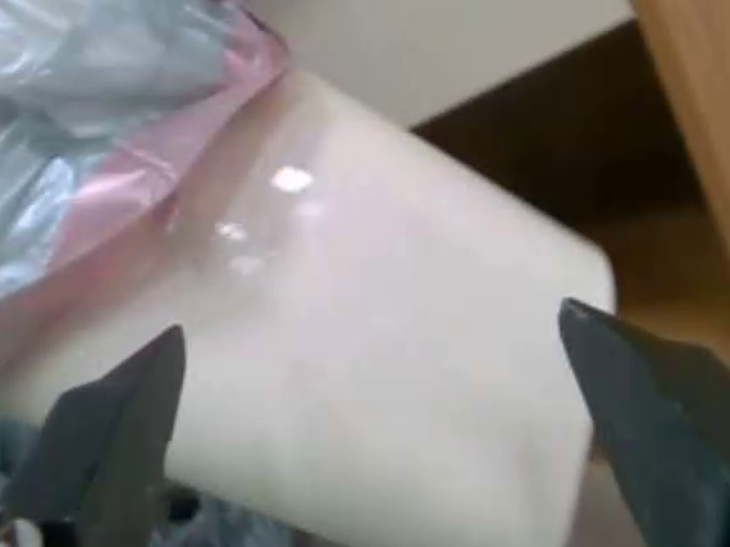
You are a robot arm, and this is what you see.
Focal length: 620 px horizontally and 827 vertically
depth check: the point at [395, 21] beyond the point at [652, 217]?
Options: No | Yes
No
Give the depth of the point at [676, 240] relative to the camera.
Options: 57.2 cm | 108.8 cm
57.2 cm
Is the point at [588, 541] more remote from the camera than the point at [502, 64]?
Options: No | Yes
Yes
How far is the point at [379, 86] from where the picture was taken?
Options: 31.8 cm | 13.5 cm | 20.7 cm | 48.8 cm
48.8 cm
